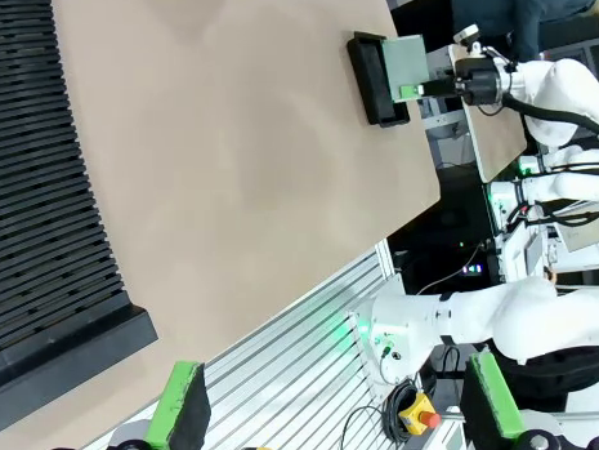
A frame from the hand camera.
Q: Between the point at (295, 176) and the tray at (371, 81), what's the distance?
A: 297mm.
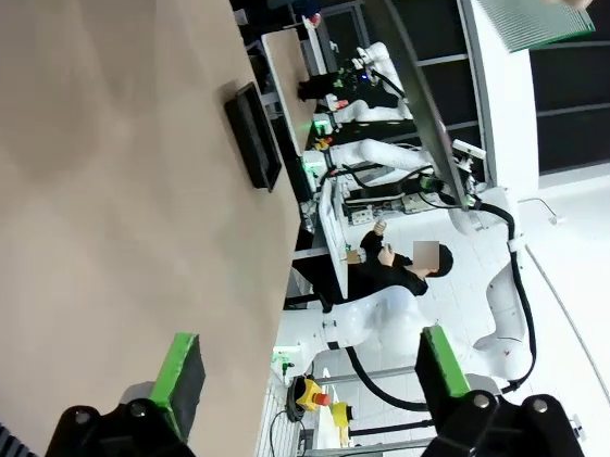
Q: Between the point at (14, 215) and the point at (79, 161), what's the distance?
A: 86mm.
